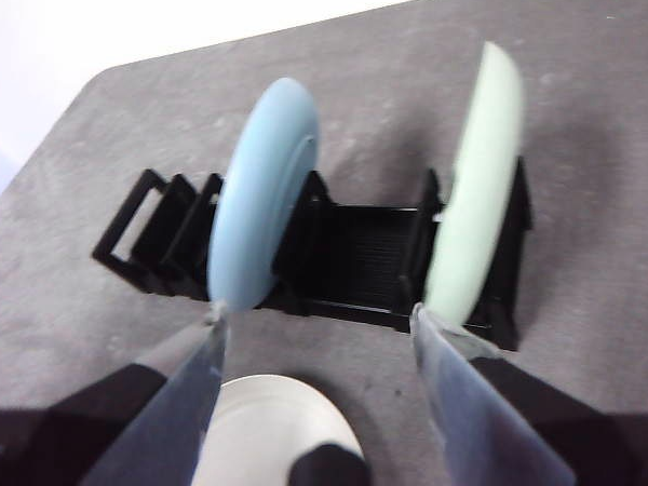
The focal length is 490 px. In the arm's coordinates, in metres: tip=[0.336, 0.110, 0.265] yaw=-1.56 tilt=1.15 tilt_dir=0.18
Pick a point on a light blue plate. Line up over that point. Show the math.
Light blue plate: pixel (273, 159)
Spot straight below the gripper: below the image
Offset right in the image ≈ -0.062 m
Offset up in the image ≈ 0.181 m
Image right, in the arm's axes = (cos(yaw), sin(yaw)) = (cos(-1.56), sin(-1.56)) = (0.011, -1.000)
Image up, in the arm's axes = (-sin(yaw), cos(yaw)) = (1.000, 0.011)
Move = offset right * image right + offset up * image up = -0.062 * (0.011, -1.000) + 0.181 * (1.000, 0.011) = (0.180, 0.064) m
Goal = tip + move = (0.336, 0.110) + (0.180, 0.064) = (0.516, 0.174) m
Length of the move = sqrt(0.180^2 + 0.064^2) = 0.191 m
Lined up already (within 0.02 m)? 0.191 >= 0.02, so no
